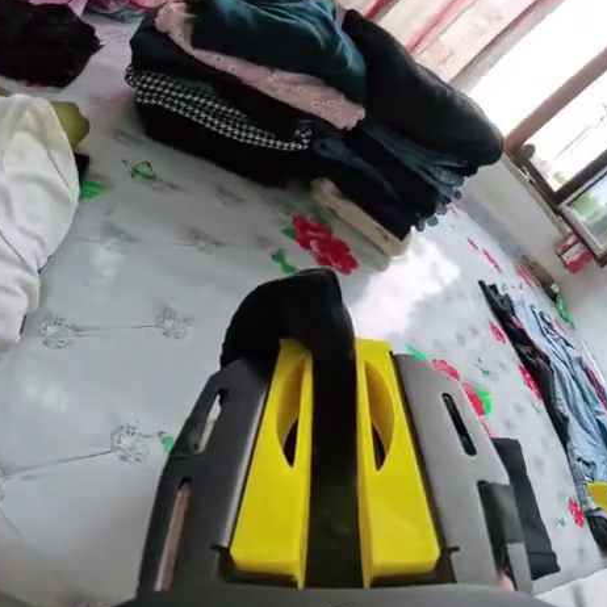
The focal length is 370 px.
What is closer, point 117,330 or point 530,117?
point 117,330

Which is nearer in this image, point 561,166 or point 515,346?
point 515,346

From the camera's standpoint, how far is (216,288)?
53.0cm

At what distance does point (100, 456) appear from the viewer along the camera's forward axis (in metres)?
0.297

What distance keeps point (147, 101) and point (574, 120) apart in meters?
2.937

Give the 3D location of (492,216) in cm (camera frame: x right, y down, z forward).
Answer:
(128.2, -63.1, 229.9)

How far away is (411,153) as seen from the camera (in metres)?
0.798

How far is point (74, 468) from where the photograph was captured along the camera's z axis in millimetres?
275

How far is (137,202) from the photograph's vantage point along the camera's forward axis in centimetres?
54.4

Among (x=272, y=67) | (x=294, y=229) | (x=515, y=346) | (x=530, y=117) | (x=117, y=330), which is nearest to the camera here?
(x=117, y=330)

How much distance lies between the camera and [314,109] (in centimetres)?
61.9

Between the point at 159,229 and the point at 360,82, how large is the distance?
0.443m

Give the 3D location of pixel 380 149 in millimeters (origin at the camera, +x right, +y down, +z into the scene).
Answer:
(167, -353, 789)

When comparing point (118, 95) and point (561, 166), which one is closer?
point (118, 95)

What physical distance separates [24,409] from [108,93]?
2.328 ft

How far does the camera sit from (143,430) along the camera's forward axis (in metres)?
0.339

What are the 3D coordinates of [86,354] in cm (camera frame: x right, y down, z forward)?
(-23.2, 4.8, 35.4)

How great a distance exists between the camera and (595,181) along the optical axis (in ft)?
7.318

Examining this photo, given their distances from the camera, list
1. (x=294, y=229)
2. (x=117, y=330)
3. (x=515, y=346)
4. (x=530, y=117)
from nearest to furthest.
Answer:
(x=117, y=330), (x=294, y=229), (x=515, y=346), (x=530, y=117)

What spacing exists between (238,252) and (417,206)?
482mm

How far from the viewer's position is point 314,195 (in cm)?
91.4

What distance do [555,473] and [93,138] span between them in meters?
1.349

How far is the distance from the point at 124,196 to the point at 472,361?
863 mm
